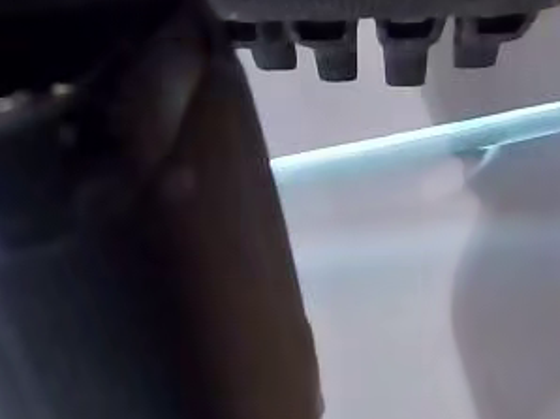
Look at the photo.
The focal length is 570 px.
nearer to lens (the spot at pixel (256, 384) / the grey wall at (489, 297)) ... spot at pixel (256, 384)
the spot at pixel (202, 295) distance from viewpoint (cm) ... 6
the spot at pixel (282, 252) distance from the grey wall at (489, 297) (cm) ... 12
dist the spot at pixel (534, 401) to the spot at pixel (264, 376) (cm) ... 14
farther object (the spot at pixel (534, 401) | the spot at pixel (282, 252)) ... spot at pixel (534, 401)
